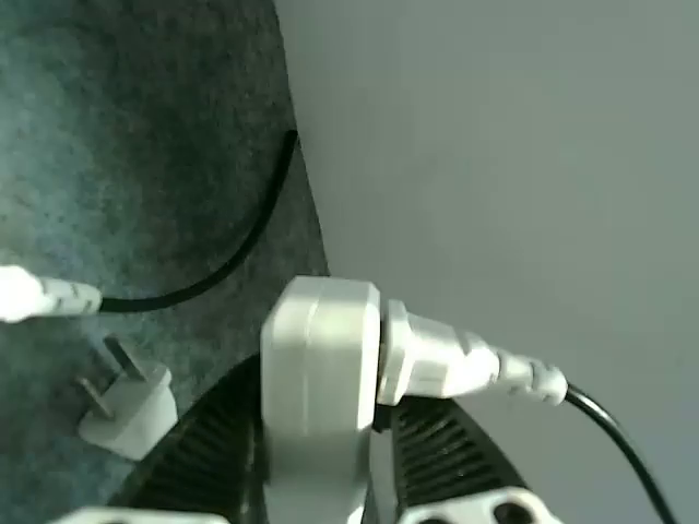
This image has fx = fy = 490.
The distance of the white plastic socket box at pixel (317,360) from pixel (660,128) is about 15.5 cm.
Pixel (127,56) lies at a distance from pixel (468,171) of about 12.9 cm.
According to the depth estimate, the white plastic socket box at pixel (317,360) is 8.8 cm from the camera.
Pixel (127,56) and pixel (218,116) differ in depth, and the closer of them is pixel (127,56).
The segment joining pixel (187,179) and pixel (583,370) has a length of 19.1 cm.
